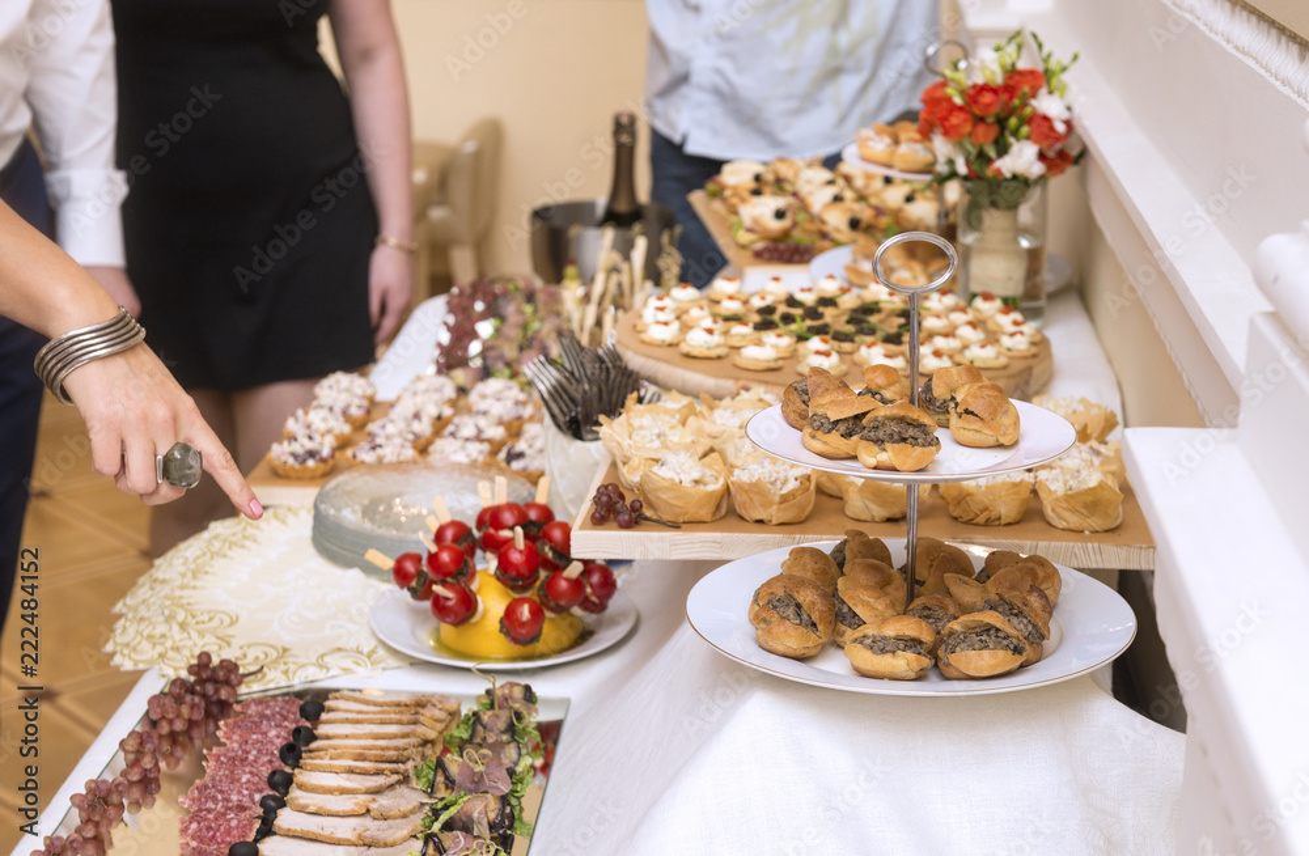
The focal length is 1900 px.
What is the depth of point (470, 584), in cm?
139.2
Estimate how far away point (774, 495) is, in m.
1.25
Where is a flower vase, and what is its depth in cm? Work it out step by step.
Pixel: (1004, 244)
Endpoints: (994, 181), (1033, 325)
Size in the image = sqrt((1033 - 994)^2 + (325 - 181)^2) = 149 px
Physical size: about 13.8 cm
Distance from the camera = focal length * physical size / size in the image = 1900 * 13.8 / 149 = 176.0 cm
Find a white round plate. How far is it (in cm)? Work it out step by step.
Pixel: (1063, 660)
Endpoints: (686, 617), (1130, 640)
Size in the image = sqrt((1130 - 686)^2 + (640 - 617)^2) = 445 px
Physical size: about 25.6 cm
Distance from the camera = focal length * physical size / size in the image = 1900 * 25.6 / 445 = 109.3 cm
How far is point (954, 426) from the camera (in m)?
1.08
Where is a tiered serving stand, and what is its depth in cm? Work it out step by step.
Pixel: (1040, 444)
Endpoints: (690, 593), (1110, 589)
Size in the image = sqrt((1110 - 690)^2 + (593 - 589)^2) = 420 px
Physical size: about 24.0 cm
Distance from the camera = focal length * physical size / size in the image = 1900 * 24.0 / 420 = 108.6 cm
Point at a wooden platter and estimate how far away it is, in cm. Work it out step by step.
Pixel: (835, 525)
Endpoints: (572, 533), (1153, 541)
Size in the image = sqrt((1153 - 572)^2 + (541 - 533)^2) = 581 px
Physical size: about 38.7 cm
Distance from the camera = focal length * physical size / size in the image = 1900 * 38.7 / 581 = 126.6 cm
